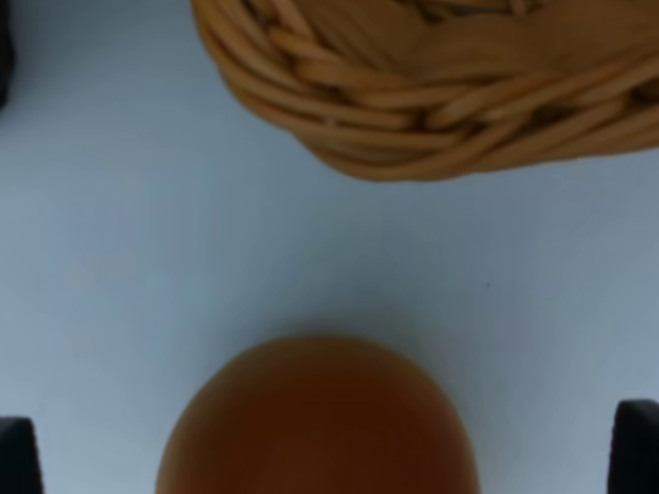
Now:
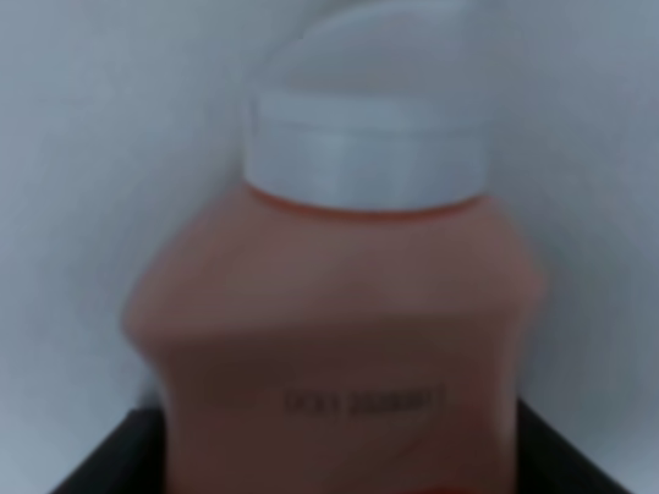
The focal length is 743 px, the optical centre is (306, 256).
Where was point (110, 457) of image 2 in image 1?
on the gripper
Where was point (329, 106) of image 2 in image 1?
out of view
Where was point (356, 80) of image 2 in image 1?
out of view
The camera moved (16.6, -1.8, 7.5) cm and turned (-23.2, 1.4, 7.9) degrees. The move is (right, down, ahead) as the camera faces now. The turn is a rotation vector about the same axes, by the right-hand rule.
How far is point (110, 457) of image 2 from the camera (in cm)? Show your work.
Match in image 1: it moves with the camera, so can't triangulate
Depth by eye ≈ 10.8 cm
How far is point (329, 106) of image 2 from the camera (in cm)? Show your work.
Match in image 1: out of view, so can't triangulate
Depth by eye ≈ 10.5 cm
